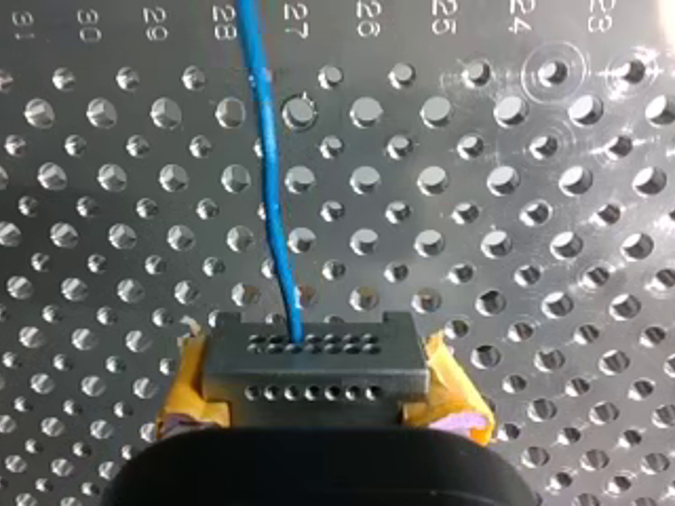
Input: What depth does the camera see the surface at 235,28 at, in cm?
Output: Maybe 17.8 cm.
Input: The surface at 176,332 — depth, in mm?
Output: Approximately 219 mm.
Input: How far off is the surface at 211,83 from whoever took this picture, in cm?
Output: It's about 18.5 cm away.
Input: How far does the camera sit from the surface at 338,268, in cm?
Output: Its depth is about 20.7 cm.
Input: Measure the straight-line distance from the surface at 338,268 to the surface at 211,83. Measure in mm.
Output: Looks like 70 mm.
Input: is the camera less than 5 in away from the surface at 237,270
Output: No
